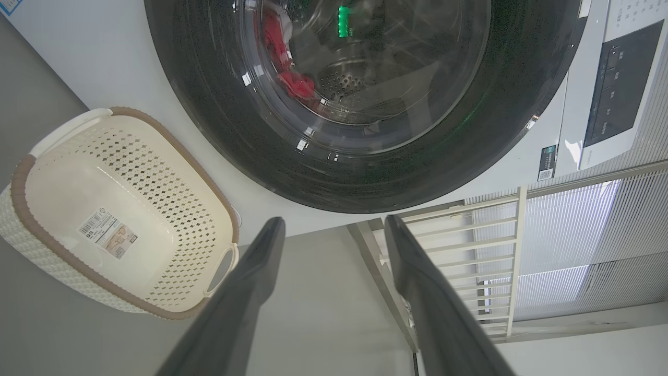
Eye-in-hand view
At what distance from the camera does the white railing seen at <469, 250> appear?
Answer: approx. 171.7 cm
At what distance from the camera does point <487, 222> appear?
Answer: approx. 155.0 cm
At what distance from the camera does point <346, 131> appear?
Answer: approx. 41.8 cm
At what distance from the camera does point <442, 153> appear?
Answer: approx. 36.4 cm
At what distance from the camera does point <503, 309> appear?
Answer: approx. 211.3 cm
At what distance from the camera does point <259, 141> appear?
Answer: approx. 37.4 cm
